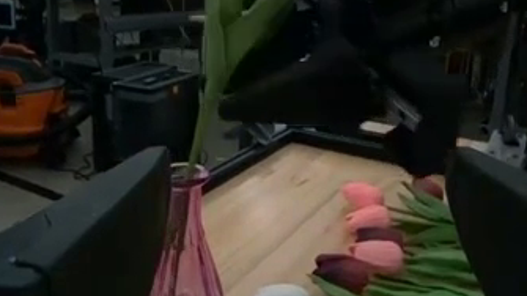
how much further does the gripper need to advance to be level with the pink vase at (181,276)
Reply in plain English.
Approximately 0.174 meters.

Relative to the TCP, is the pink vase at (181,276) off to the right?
no

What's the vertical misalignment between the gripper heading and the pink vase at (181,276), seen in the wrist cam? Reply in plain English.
Looks like 0.177 meters down.

